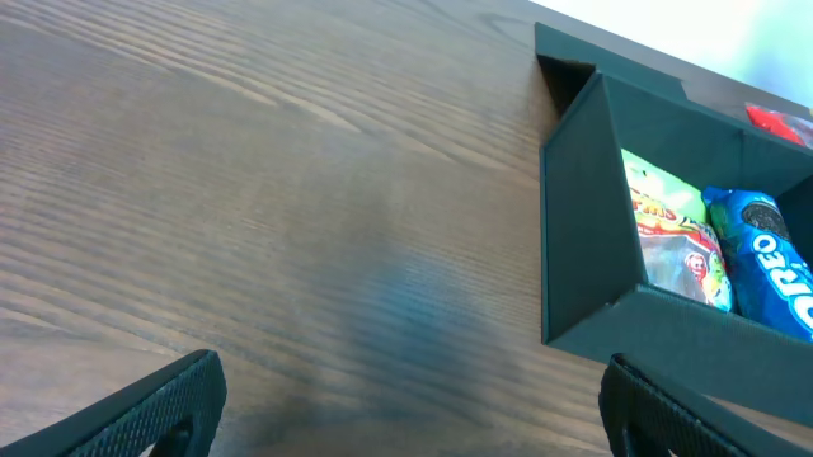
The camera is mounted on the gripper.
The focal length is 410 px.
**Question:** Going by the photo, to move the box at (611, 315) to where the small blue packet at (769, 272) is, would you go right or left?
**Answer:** right

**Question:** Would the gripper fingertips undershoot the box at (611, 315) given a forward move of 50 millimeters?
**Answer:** yes

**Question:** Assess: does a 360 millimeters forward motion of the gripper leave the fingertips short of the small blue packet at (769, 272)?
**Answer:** no

